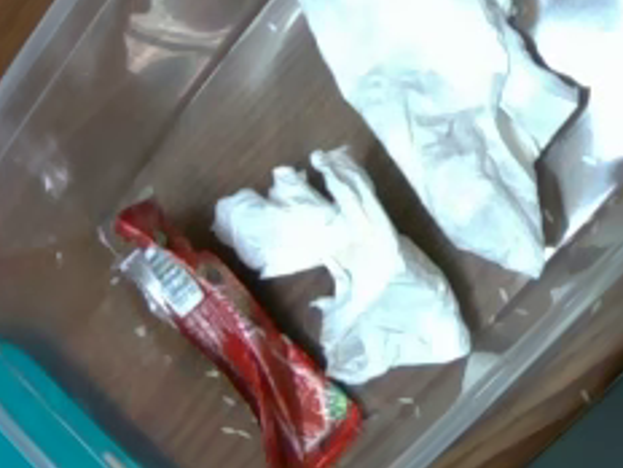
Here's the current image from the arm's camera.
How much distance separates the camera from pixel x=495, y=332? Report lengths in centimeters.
approximately 35.5cm
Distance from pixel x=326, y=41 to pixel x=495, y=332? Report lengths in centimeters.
approximately 13.4cm
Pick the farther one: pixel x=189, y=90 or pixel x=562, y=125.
pixel x=189, y=90
